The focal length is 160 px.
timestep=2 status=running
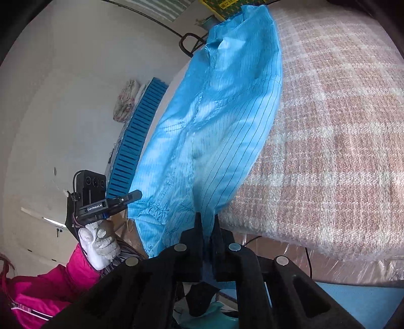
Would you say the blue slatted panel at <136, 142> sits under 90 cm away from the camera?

No

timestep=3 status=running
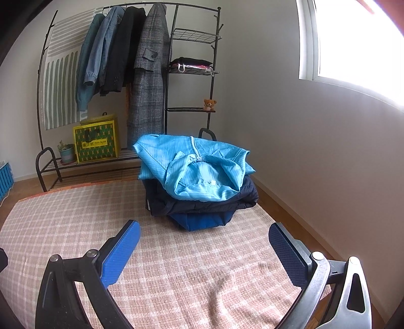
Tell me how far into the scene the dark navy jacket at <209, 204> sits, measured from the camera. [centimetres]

35

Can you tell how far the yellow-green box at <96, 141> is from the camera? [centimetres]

86

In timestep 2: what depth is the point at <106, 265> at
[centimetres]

25

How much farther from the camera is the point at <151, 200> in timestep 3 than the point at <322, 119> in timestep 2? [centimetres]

24

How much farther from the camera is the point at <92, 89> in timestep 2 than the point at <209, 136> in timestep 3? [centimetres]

37

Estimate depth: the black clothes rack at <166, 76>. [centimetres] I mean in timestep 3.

91

